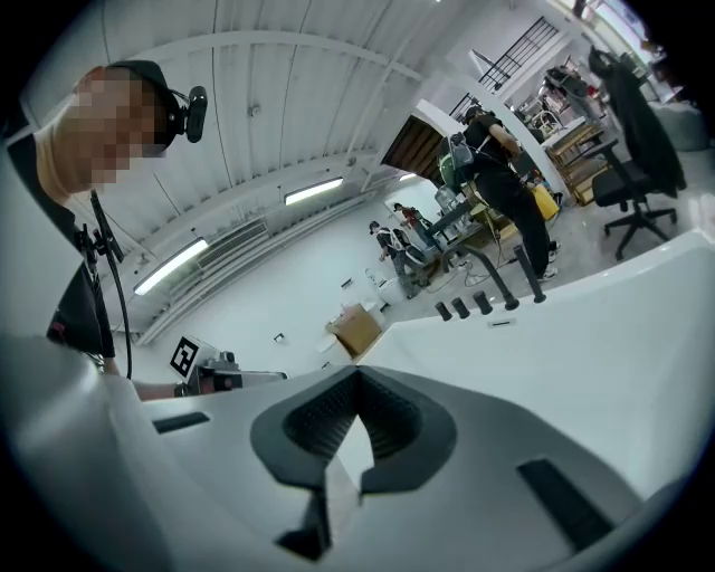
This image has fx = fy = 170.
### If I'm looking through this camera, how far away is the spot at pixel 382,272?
3.94 m

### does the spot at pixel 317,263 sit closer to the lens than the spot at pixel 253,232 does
no

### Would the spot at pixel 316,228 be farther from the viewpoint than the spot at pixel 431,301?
yes

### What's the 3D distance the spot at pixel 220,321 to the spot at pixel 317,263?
2.15 m

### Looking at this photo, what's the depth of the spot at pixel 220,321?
2.45 m

